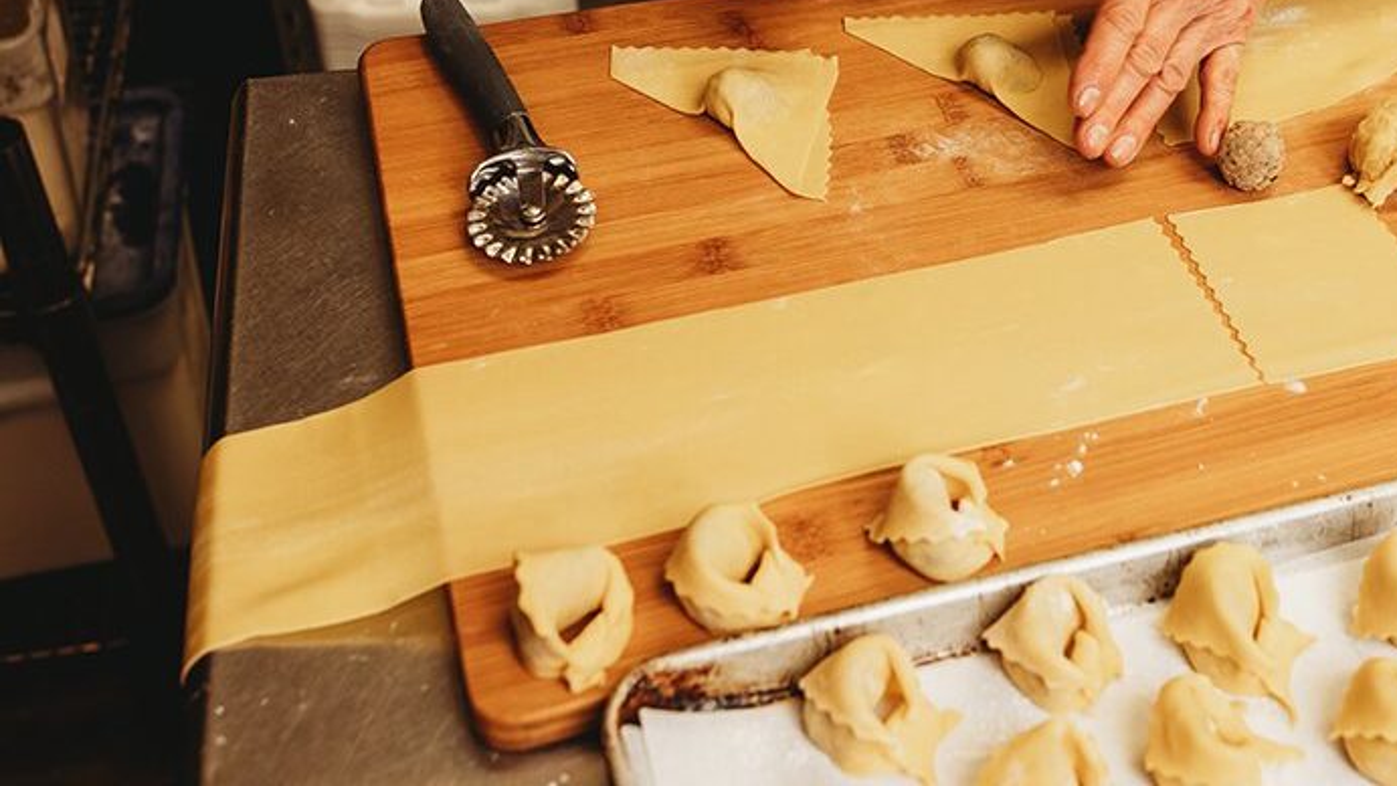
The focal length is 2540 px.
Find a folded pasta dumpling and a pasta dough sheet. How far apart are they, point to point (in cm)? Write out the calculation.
Folded pasta dumpling: pixel (1234, 623), depth: about 86.6 cm
Pasta dough sheet: pixel (688, 423), depth: about 92.6 cm
Difference across the image: about 20.3 cm
Depth difference = 92.6 - 86.6 = 6.0 cm
Distance = sqrt(difference across the image^2 + depth difference^2) = sqrt(20.3^2 + 6.0^2) = 21.2 cm
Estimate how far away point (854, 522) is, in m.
0.901
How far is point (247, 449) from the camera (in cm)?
91.5
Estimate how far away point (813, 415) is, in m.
0.932
